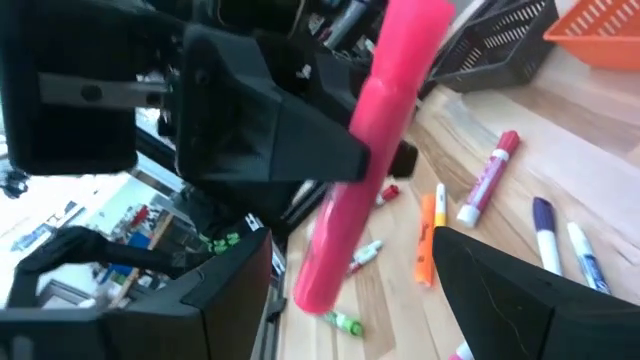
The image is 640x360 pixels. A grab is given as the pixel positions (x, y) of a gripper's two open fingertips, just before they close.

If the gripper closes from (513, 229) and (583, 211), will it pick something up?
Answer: Yes

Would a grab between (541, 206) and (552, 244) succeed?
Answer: No

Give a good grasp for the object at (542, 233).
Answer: [[523, 231], [573, 217]]

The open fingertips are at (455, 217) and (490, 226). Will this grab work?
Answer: No

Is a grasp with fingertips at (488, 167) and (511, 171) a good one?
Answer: Yes

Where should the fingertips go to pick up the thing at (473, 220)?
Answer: [[475, 177], [513, 185]]

